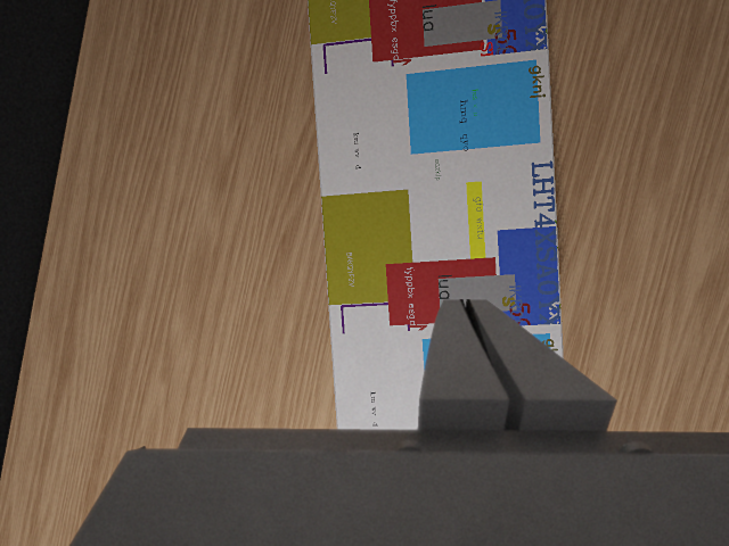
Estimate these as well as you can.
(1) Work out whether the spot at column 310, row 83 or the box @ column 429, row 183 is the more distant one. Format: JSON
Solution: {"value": "spot at column 310, row 83"}
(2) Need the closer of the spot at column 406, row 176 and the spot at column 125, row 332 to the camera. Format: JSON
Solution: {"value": "spot at column 406, row 176"}
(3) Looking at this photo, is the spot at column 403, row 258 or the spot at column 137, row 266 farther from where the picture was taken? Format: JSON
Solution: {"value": "spot at column 137, row 266"}
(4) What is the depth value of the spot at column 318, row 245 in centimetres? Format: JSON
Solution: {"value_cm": 25.6}
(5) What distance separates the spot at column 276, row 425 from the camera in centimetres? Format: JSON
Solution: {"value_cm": 26.4}
